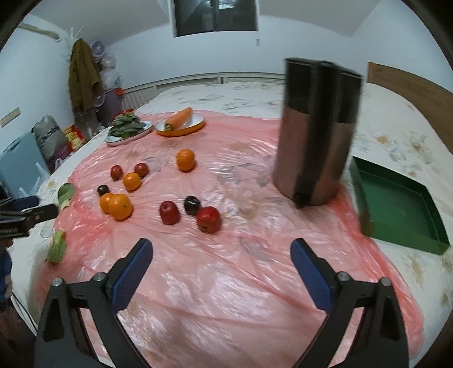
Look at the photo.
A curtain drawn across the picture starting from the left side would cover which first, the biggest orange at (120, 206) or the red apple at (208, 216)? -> the biggest orange
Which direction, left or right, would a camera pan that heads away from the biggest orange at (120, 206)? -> right
